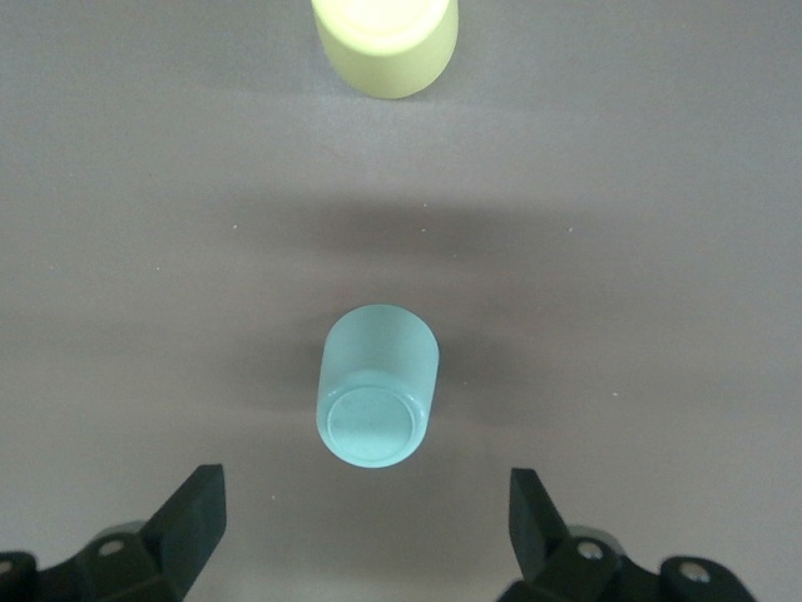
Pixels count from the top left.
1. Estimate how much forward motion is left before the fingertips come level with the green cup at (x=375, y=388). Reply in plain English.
The approach-axis offset between the TCP and the green cup at (x=375, y=388) is 7.7 cm.
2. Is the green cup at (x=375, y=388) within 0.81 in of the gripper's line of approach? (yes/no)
Yes.
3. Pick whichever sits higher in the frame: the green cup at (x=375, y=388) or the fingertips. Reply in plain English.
In the frame, the green cup at (x=375, y=388) appears higher than the fingertips.
